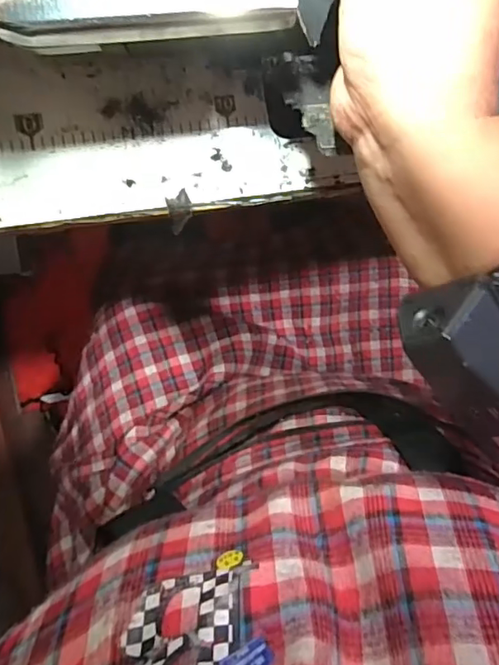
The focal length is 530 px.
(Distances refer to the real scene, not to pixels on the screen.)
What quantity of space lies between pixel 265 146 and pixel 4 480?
2.988 feet

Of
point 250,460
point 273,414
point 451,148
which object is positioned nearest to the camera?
point 451,148

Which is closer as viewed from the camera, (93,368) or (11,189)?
(11,189)

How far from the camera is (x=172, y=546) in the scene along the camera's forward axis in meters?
0.211

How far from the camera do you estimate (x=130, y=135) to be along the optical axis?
11.24 inches

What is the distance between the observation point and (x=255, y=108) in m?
0.282

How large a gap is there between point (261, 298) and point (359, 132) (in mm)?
374

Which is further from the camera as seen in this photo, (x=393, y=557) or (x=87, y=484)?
(x=87, y=484)

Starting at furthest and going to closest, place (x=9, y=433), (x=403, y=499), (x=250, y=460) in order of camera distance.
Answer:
(x=9, y=433)
(x=250, y=460)
(x=403, y=499)

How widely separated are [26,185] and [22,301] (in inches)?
31.94

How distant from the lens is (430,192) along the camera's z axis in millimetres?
175

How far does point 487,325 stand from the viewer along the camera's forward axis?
0.160 m

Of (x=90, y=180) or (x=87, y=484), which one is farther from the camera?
(x=87, y=484)

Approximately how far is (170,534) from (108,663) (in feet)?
0.155

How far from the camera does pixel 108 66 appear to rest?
279 mm

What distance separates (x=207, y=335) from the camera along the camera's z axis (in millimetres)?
534

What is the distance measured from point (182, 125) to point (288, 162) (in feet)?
0.198

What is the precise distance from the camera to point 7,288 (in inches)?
41.17

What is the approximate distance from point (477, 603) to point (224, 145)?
235mm

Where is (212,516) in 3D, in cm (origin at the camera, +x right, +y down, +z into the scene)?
(-1.3, 7.1, 22.7)

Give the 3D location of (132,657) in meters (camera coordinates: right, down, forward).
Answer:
(-0.033, 0.094, 0.179)

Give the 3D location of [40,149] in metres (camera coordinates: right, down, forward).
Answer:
(-0.108, -0.097, 0.287)

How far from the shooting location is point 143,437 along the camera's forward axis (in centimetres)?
46.5
